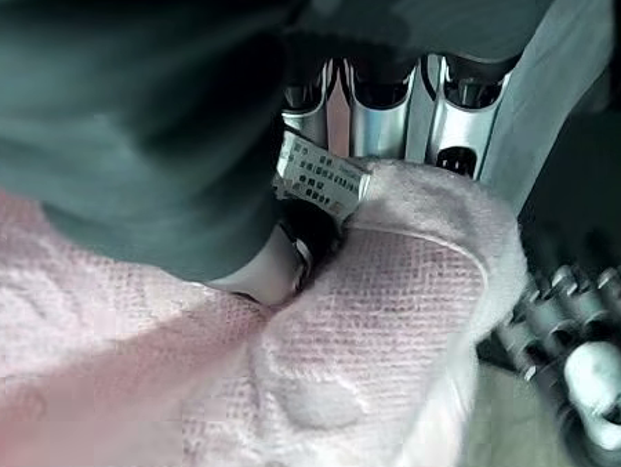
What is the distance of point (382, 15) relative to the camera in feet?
0.27

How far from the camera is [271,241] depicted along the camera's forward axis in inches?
3.35

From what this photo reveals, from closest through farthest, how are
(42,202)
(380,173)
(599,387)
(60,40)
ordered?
(60,40) → (42,202) → (380,173) → (599,387)

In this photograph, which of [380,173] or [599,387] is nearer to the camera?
[380,173]

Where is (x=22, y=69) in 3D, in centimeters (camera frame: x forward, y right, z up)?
(5.0, -3.0, 1.7)

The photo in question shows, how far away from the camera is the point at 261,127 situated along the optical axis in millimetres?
71

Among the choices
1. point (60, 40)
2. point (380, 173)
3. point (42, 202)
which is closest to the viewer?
point (60, 40)

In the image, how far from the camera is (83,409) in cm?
9.3

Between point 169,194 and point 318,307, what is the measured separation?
3.4cm

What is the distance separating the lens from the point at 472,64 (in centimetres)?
9.6

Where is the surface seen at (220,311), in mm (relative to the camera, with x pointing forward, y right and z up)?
(98, -20, -18)

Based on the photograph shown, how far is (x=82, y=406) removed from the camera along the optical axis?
94 millimetres

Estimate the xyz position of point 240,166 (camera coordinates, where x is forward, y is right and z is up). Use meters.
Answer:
(0.072, -0.011, 0.010)

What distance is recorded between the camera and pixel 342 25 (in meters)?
0.08

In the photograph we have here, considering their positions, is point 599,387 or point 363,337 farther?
point 599,387

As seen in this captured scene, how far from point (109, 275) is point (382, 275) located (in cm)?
6.1

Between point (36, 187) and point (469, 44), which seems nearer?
point (36, 187)

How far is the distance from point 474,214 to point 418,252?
0.051 ft

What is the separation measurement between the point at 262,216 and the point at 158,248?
1.9cm

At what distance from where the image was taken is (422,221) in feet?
0.29

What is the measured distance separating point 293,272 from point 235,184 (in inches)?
0.89

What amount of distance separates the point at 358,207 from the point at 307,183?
0.02m

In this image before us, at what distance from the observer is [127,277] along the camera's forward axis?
0.10 metres
